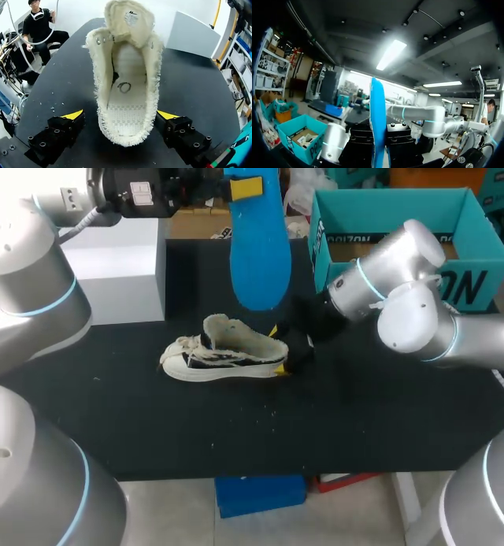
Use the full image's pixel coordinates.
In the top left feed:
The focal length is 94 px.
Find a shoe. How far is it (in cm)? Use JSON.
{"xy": [124, 80], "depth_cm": 17.3}
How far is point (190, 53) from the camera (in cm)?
28.9
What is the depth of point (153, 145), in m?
0.11
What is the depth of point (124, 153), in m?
0.10
